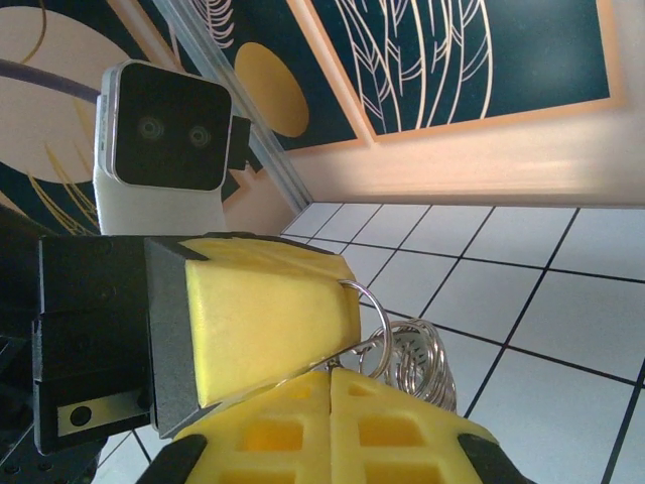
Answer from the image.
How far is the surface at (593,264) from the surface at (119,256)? ~0.413 meters.
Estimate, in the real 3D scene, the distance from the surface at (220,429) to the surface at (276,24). ~0.634 meters.
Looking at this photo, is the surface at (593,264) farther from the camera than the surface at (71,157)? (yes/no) No.
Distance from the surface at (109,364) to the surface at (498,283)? ~0.391 meters.
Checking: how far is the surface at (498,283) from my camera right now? ~0.423 meters.
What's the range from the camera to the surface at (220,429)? ~0.066 meters.
